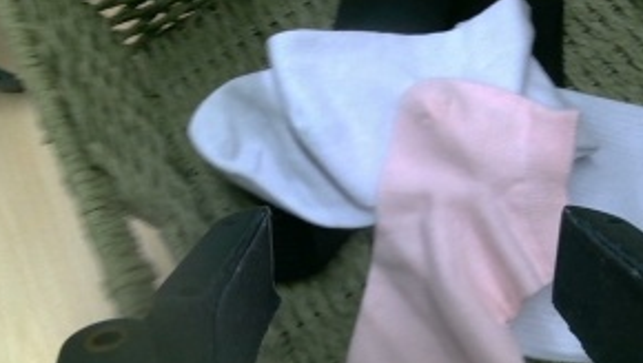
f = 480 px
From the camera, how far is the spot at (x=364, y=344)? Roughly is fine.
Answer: 203 millimetres
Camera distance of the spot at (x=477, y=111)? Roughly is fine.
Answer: 190 millimetres
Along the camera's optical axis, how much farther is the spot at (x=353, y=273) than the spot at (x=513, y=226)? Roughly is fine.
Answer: 45 millimetres
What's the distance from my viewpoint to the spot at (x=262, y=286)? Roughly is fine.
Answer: 95 millimetres
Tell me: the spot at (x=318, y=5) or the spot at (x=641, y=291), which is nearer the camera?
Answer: the spot at (x=641, y=291)
